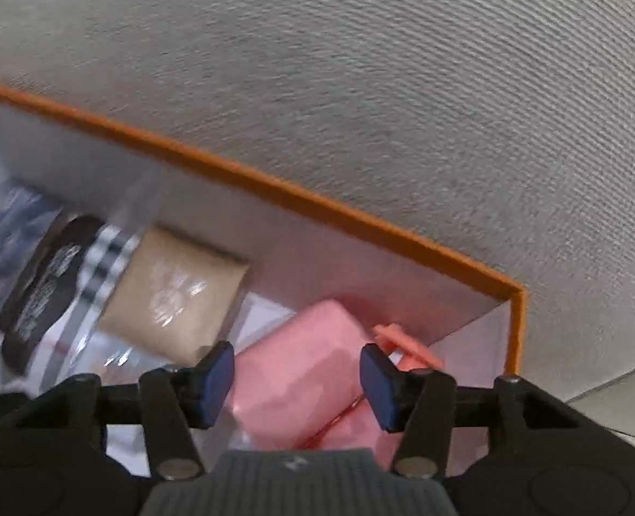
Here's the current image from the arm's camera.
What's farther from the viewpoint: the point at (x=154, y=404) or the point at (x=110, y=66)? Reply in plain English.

It would be the point at (x=110, y=66).

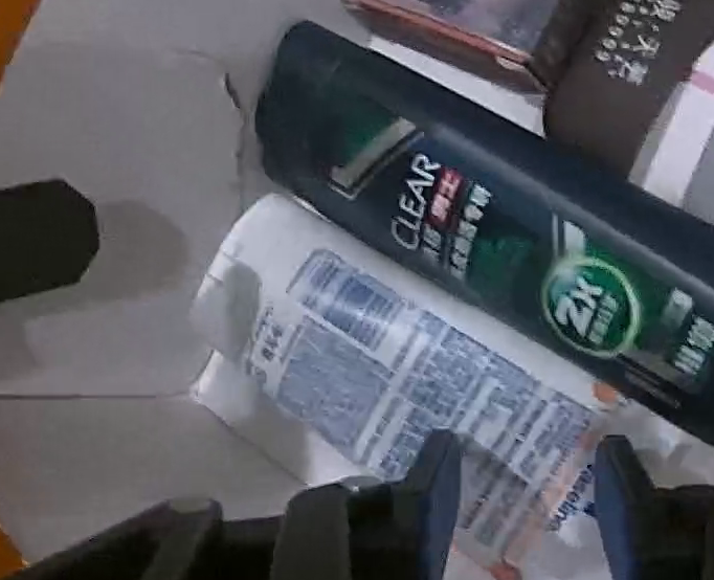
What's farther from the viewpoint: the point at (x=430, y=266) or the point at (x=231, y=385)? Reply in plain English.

It would be the point at (x=231, y=385).

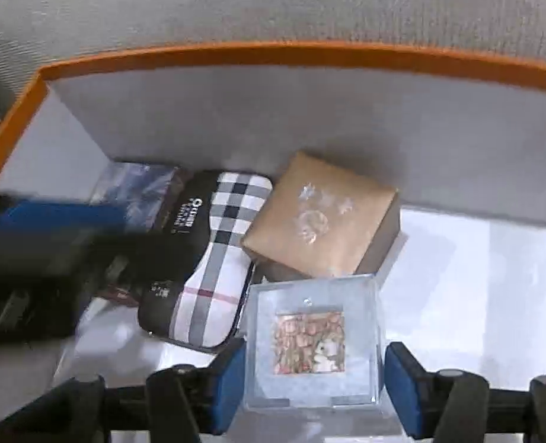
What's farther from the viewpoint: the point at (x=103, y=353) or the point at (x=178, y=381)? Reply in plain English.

It would be the point at (x=103, y=353).

